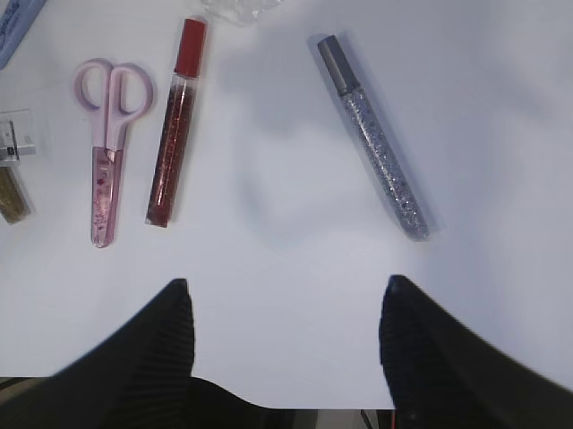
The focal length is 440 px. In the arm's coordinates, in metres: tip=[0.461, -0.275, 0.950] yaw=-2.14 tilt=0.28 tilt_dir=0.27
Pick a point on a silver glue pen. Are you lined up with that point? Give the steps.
Silver glue pen: at (390, 176)
Where the gripper would land: (331, 178)
Gap right in the picture ≈ 0.034 m
Gap up in the picture ≈ 0.004 m
Picture right, in the arm's axes = (cos(yaw), sin(yaw)) = (cos(-2.14), sin(-2.14)) = (-0.539, -0.842)
Picture up, in the arm's axes = (-sin(yaw), cos(yaw)) = (0.842, -0.539)
Move = gap right * picture right + gap up * picture up = 0.034 * (-0.539, -0.842) + 0.004 * (0.842, -0.539) = (-0.015, -0.031) m
Goal = tip + move = (0.461, -0.275) + (-0.015, -0.031) = (0.446, -0.306) m
Distance to move = sqrt((-0.015)^2 + (-0.031)^2) = 0.034 m
Lined up (within 0.02 m)? 0.034 >= 0.02, so no
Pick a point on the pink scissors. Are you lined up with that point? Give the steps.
Pink scissors: at (110, 121)
Where the gripper would land: (331, 178)
Gap right in the picture ≈ -0.142 m
Gap up in the picture ≈ 0.033 m
Picture right, in the arm's axes = (cos(yaw), sin(yaw)) = (cos(-2.14), sin(-2.14)) = (-0.539, -0.842)
Picture up, in the arm's axes = (-sin(yaw), cos(yaw)) = (0.842, -0.539)
Move = gap right * picture right + gap up * picture up = -0.142 * (-0.539, -0.842) + 0.033 * (0.842, -0.539) = (0.104, 0.102) m
Goal = tip + move = (0.461, -0.275) + (0.104, 0.102) = (0.565, -0.173) m
Distance to move = sqrt(0.104^2 + 0.102^2) = 0.146 m
Lined up (within 0.02 m)? 0.146 >= 0.02, so no
